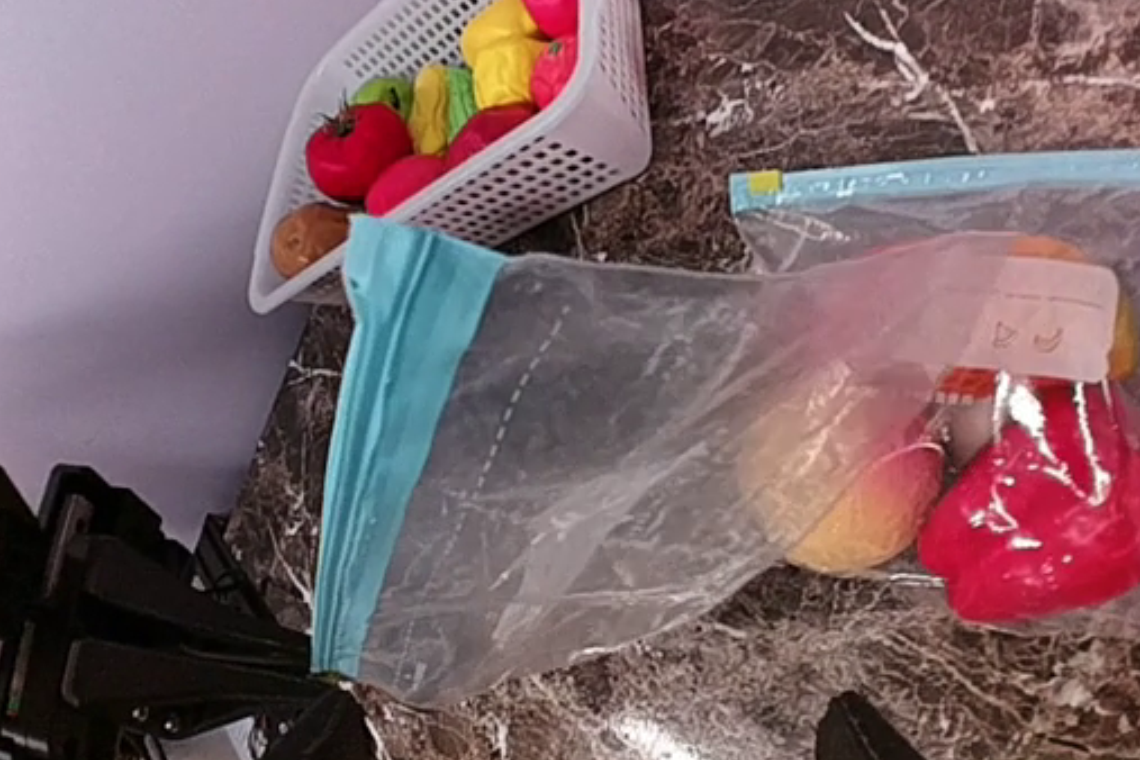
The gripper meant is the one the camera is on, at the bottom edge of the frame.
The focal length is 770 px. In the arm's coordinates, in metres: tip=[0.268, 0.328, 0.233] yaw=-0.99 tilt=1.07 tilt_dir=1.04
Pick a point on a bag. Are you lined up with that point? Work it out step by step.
Bag: pixel (1073, 522)
Spot straight below the gripper: (971, 680)
Offset right in the image ~ 0.052 m
Offset up in the image ~ 0.041 m
Image right, in the arm's axes = (cos(yaw), sin(yaw)) = (cos(-0.99), sin(-0.99)) = (0.549, -0.836)
Image up, in the arm's axes = (-sin(yaw), cos(yaw)) = (0.836, 0.549)
Move = offset right * image right + offset up * image up = 0.052 * (0.549, -0.836) + 0.041 * (0.836, 0.549) = (0.063, -0.021) m
Goal = tip + move = (0.268, 0.328) + (0.063, -0.021) = (0.331, 0.307) m
Length of the move = sqrt(0.063**2 + (-0.021)**2) = 0.066 m
Lined up (within 0.02 m)? 0.066 >= 0.02, so no
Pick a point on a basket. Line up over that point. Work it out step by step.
Basket: pixel (590, 142)
Spot straight below the gripper: (971, 680)
Offset right in the image ~ -0.135 m
Offset up in the image ~ 0.283 m
Image right, in the arm's axes = (cos(yaw), sin(yaw)) = (cos(-0.99), sin(-0.99)) = (0.549, -0.836)
Image up, in the arm's axes = (-sin(yaw), cos(yaw)) = (0.836, 0.549)
Move = offset right * image right + offset up * image up = -0.135 * (0.549, -0.836) + 0.283 * (0.836, 0.549) = (0.162, 0.268) m
Goal = tip + move = (0.268, 0.328) + (0.162, 0.268) = (0.430, 0.596) m
Length of the move = sqrt(0.162**2 + 0.268**2) = 0.313 m
Lined up before the move (within 0.02 m)? 0.313 >= 0.02, so no
